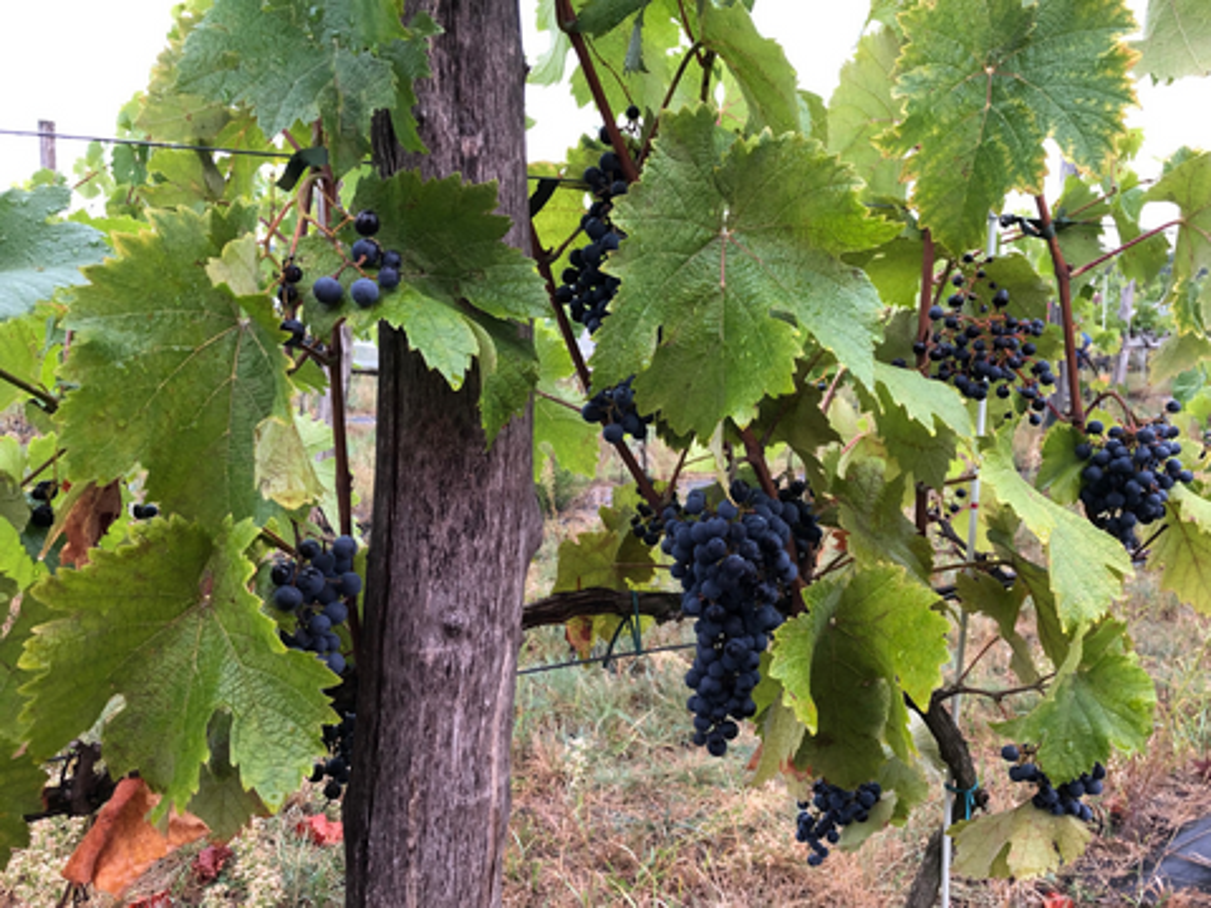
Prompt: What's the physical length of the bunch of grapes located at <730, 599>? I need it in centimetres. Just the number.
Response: 16.6

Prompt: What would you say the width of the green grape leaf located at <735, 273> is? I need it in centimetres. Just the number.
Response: 16.1

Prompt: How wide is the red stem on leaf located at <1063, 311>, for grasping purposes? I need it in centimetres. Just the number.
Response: 0.7

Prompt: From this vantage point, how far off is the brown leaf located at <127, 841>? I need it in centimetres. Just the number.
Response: 67.9

